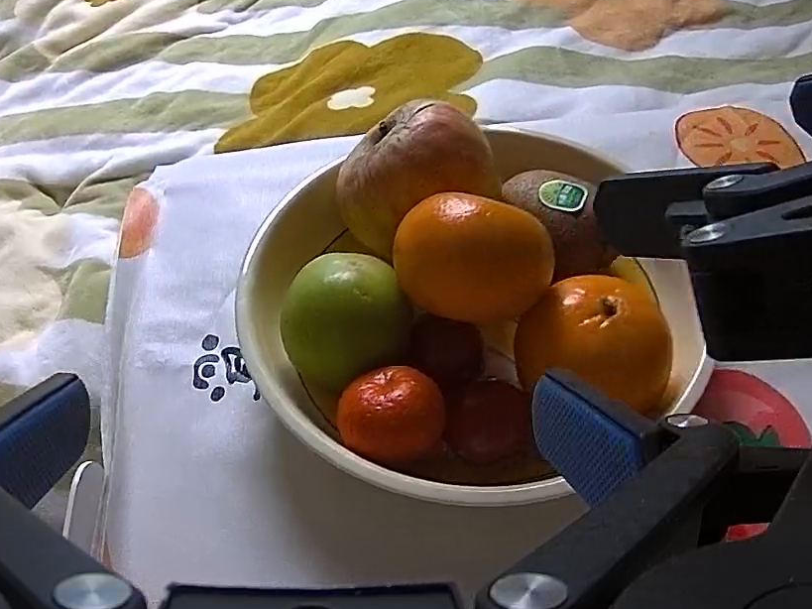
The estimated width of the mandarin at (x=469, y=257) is 58 mm.
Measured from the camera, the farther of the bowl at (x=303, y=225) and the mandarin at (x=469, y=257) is the bowl.
